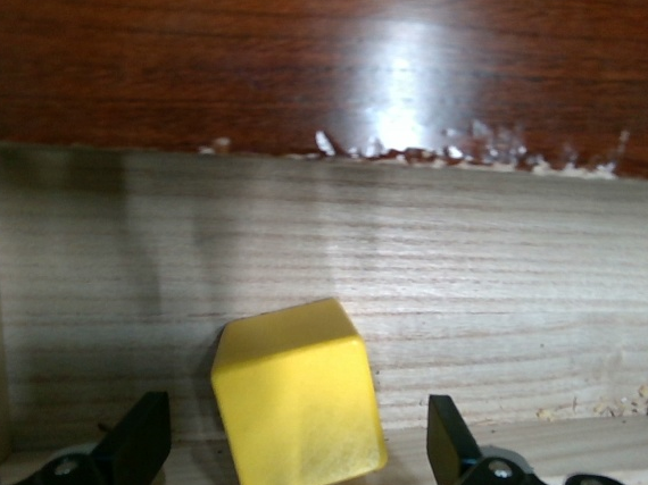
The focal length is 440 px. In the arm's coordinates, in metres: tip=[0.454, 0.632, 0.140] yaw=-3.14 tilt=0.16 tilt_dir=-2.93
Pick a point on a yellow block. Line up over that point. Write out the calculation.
Yellow block: pixel (296, 410)
Going straight down, the gripper lands at: (303, 405)
Offset right in the image ≈ -0.004 m
Offset up in the image ≈ 0.009 m
Image right, in the arm's axes = (cos(yaw), sin(yaw)) = (cos(-3.14), sin(-3.14)) = (-1.000, -0.002)
Image up, in the arm's axes = (-sin(yaw), cos(yaw)) = (0.002, -1.000)
Move = offset right · image right + offset up · image up = -0.004 · (-1.000, -0.002) + 0.009 · (0.002, -1.000) = (0.004, -0.009) m
Target = tip + move = (0.454, 0.632) + (0.004, -0.009) = (0.458, 0.623) m
Distance to move = √(0.004² + (-0.009)²) = 0.010 m
Lined up already (within 0.02 m)? 0.010 < 0.02, so yes
